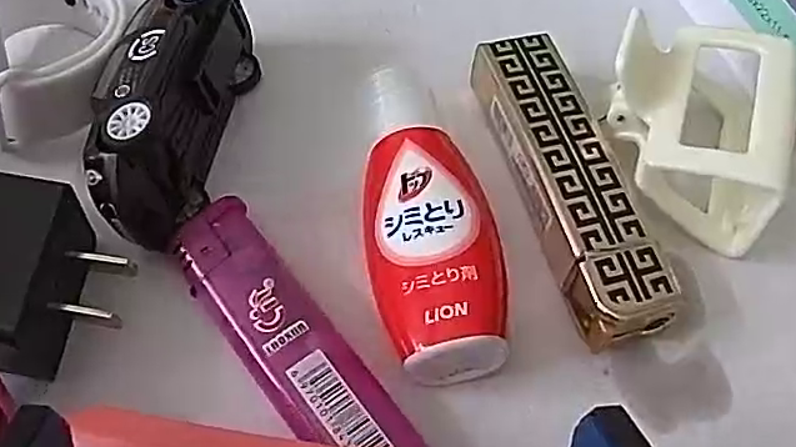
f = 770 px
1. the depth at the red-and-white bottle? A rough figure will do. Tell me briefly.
Around 15 centimetres.
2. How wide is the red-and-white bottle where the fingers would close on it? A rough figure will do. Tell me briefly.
Close to 3 centimetres.
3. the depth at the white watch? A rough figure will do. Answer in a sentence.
The white watch sits about 17 centimetres away.
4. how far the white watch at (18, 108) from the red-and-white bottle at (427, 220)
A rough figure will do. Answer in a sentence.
That's roughly 10 centimetres.
